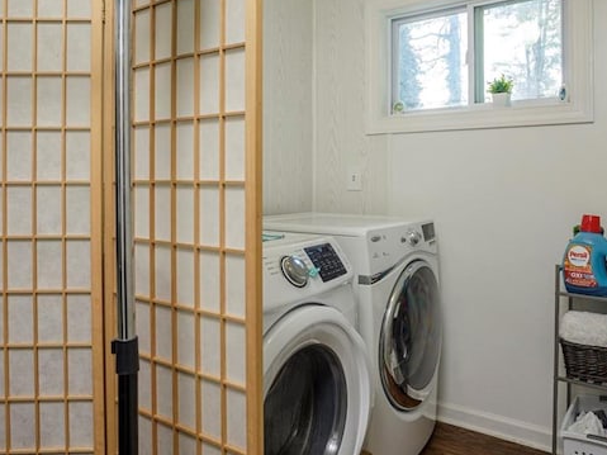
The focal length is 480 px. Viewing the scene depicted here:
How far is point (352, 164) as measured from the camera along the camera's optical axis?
266 centimetres

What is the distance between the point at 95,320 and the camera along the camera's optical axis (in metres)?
1.16

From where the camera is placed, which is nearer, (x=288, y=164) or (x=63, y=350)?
(x=63, y=350)

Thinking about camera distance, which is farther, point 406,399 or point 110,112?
point 406,399

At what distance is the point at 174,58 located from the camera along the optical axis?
3.67 feet

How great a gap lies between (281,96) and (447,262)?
1230mm

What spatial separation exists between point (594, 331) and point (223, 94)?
1561 millimetres

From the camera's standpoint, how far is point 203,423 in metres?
1.09

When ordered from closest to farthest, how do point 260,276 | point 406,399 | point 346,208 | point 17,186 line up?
point 260,276
point 17,186
point 406,399
point 346,208

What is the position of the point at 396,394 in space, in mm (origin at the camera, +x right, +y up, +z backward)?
(355, -640, -1803)

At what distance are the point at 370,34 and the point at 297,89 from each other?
49 centimetres

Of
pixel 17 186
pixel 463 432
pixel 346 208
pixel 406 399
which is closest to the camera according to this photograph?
pixel 17 186

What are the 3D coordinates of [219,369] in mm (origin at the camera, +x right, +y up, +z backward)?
(-184, -314, -1060)

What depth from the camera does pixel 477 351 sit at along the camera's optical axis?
7.48ft

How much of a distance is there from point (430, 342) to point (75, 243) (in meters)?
1.52

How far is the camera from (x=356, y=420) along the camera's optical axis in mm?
1414

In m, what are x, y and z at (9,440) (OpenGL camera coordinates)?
(-0.72, -0.52, -1.20)

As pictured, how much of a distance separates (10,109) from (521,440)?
232cm

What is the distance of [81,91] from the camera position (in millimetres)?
1177

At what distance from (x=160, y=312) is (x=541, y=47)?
6.72ft

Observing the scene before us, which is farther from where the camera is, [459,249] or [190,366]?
[459,249]

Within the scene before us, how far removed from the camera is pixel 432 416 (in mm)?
2167

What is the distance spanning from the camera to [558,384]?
203cm
